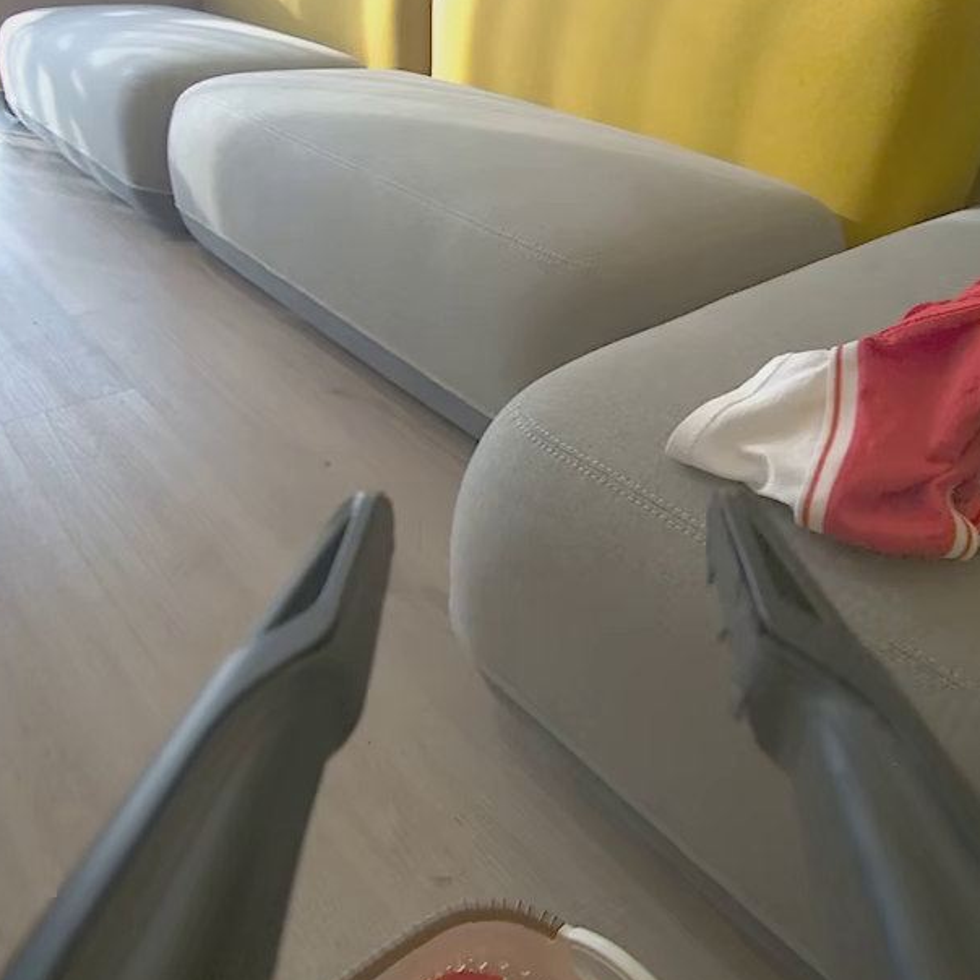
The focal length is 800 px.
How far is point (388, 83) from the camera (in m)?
1.45
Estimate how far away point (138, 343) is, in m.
1.29
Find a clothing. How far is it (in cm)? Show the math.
Location: (954, 412)
Edge pixels: (886, 329), (910, 553)
Span in pixels = √((910 − 886)² + (553 − 329)²) = 225 px
Real span ≈ 12.7 cm
Distance from the camera = focal length × real span / span in pixels = 800 × 12.7 / 225 = 45.2 cm
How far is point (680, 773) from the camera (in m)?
0.51
